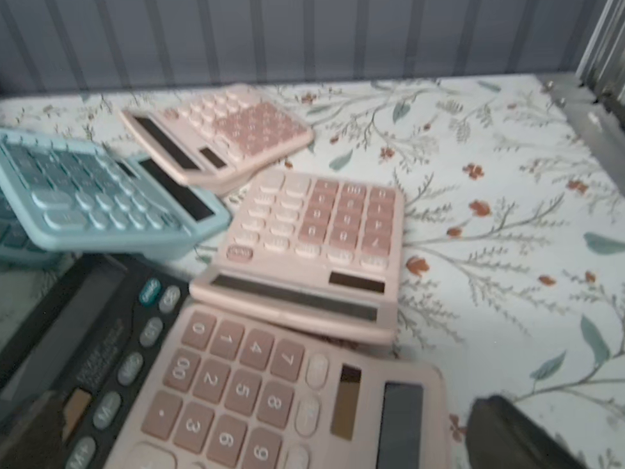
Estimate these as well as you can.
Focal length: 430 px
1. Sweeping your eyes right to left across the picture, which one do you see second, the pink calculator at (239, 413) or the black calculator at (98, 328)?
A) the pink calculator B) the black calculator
B
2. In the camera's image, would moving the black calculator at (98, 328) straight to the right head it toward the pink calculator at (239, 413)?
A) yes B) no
A
